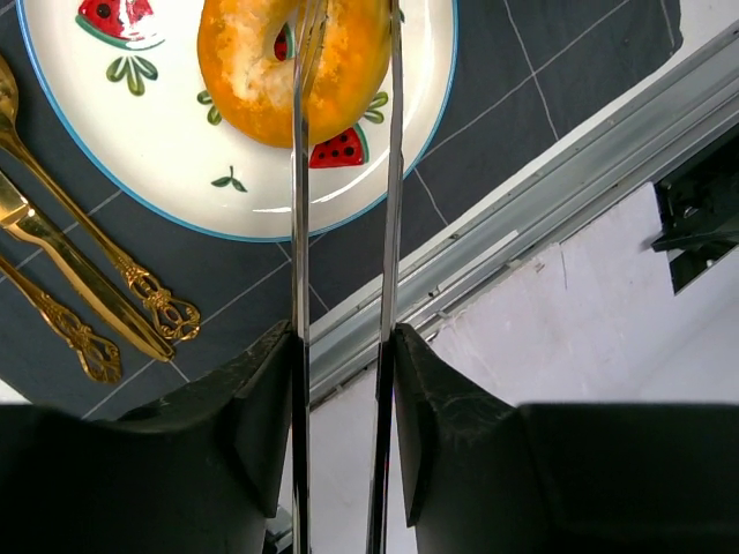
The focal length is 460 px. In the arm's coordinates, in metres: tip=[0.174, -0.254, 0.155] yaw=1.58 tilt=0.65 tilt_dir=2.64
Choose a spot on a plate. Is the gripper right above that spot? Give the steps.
Plate: at (129, 97)
Where the gripper would land: (280, 245)
Offset right in the picture ~ -0.067 m
Offset up in the picture ~ 0.079 m
Picture right, in the arm's axes = (cos(yaw), sin(yaw)) = (cos(1.58), sin(1.58)) = (-0.009, 1.000)
Picture up, in the arm's axes = (-sin(yaw), cos(yaw)) = (-1.000, -0.009)
Move = offset right * picture right + offset up * picture up = -0.067 * (-0.009, 1.000) + 0.079 * (-1.000, -0.009) = (-0.078, -0.068) m
New position = tip + move = (0.174, -0.254) + (-0.078, -0.068) = (0.096, -0.322) m
Distance to move = sqrt((-0.078)**2 + (-0.068)**2) = 0.103 m
Lined up (within 0.02 m)? 0.103 >= 0.02, so no
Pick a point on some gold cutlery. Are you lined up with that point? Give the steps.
Gold cutlery: at (176, 316)
Where the gripper would land: (280, 245)
Offset right in the picture ~ -0.062 m
Offset up in the picture ~ -0.043 m
Picture right, in the arm's axes = (cos(yaw), sin(yaw)) = (cos(1.58), sin(1.58)) = (-0.009, 1.000)
Picture up, in the arm's axes = (-sin(yaw), cos(yaw)) = (-1.000, -0.009)
Move = offset right * picture right + offset up * picture up = -0.062 * (-0.009, 1.000) + (-0.043) * (-1.000, -0.009) = (0.044, -0.062) m
New position = tip + move = (0.174, -0.254) + (0.044, -0.062) = (0.218, -0.316) m
Distance to move = sqrt(0.044**2 + (-0.062)**2) = 0.076 m
Lined up (within 0.02 m)? 0.076 >= 0.02, so no
